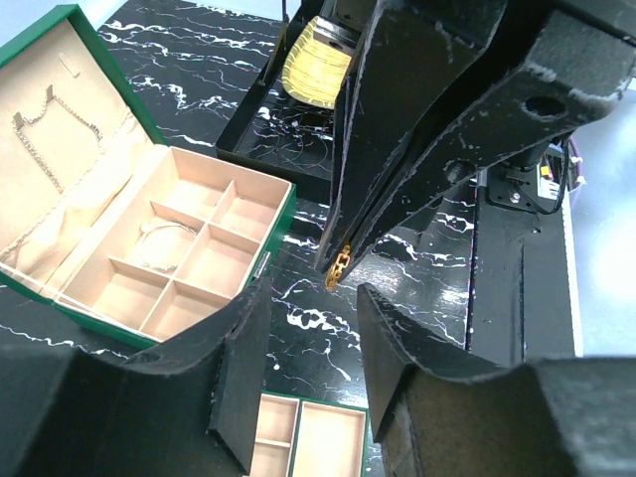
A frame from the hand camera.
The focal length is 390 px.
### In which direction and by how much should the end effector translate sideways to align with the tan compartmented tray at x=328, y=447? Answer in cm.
right 1.1

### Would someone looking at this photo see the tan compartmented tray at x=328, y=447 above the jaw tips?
no

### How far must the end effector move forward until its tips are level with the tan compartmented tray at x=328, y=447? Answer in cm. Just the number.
0.8

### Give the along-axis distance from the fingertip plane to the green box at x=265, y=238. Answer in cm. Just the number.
19.4

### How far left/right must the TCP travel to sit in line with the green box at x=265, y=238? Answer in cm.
left 5.8

